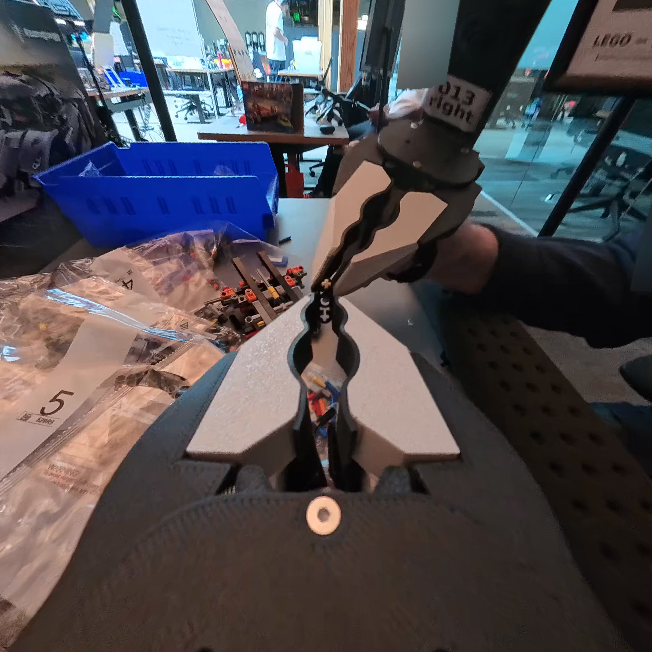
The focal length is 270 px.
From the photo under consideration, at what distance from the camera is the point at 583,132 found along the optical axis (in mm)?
3214

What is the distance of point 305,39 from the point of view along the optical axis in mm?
4338

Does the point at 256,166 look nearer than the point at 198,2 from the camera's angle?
Yes

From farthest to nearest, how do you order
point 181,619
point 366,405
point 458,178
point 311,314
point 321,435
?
1. point 321,435
2. point 458,178
3. point 311,314
4. point 366,405
5. point 181,619

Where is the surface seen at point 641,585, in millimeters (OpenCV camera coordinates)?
(163, 134, 141)

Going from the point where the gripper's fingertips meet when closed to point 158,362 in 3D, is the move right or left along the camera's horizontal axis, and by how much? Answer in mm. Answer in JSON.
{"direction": "left", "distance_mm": 145}

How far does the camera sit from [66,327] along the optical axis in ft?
0.751

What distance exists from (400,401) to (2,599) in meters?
0.210

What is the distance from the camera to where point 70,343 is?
0.228 meters

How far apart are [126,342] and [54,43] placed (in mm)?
502

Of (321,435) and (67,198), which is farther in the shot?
(67,198)

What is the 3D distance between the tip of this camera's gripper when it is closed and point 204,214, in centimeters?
33.5

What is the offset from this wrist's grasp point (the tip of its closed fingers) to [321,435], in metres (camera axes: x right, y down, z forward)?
(-0.004, 0.098, 0.054)

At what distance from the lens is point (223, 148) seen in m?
0.507

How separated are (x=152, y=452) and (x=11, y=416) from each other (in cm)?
22.0

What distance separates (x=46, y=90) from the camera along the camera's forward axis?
15.02 inches

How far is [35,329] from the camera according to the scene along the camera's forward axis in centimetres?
23.7

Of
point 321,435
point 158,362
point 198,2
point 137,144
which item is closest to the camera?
point 321,435

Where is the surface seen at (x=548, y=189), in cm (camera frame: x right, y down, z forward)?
(234.7, -143.7, 288.4)

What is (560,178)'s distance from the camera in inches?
120.67

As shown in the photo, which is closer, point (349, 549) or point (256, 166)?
point (349, 549)

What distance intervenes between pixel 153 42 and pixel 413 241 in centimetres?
597.0

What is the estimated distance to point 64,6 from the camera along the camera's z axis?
1.898 meters

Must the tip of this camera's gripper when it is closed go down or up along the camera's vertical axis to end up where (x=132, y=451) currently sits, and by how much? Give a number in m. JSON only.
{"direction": "down", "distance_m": 0.045}

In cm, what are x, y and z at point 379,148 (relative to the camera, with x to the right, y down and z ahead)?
(3.6, -12.2, 18.8)

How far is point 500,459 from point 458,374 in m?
0.206

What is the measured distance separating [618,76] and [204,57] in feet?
18.117
